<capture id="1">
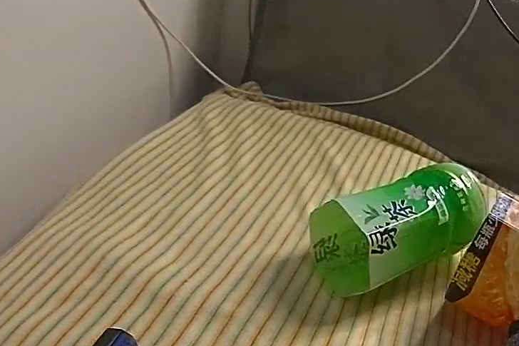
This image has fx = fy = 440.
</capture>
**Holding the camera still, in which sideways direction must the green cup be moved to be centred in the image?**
left

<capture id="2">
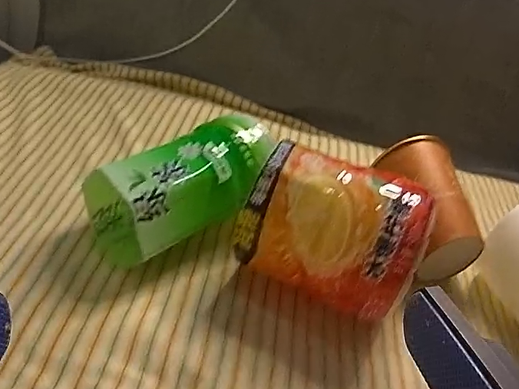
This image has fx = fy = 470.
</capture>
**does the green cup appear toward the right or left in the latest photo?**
left

